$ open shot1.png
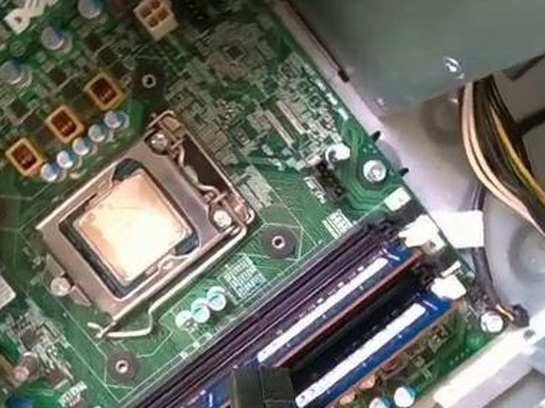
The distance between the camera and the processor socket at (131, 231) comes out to 200 mm.
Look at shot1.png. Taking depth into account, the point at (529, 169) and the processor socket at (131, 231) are 150 mm apart.
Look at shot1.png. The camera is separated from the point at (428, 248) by 201 mm.
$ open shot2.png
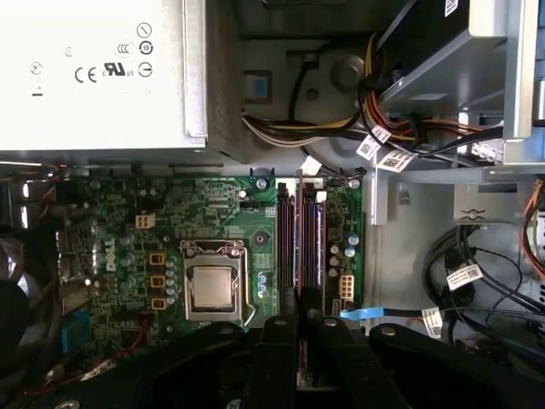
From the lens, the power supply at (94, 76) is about 119 mm away.
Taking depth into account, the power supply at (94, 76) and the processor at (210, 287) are 185 mm apart.
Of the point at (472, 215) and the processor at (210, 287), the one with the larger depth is the processor at (210, 287).
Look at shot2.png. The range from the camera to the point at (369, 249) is 280 mm.
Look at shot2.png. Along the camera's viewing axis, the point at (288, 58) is 266 mm out.
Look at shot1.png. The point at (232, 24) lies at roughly 206 mm from the camera.
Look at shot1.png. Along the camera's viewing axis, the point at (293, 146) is 210 mm out.
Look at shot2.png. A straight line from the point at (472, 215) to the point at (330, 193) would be 99 mm long.
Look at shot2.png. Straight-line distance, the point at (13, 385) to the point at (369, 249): 253 mm.
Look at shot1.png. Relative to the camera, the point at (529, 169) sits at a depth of 222 mm.
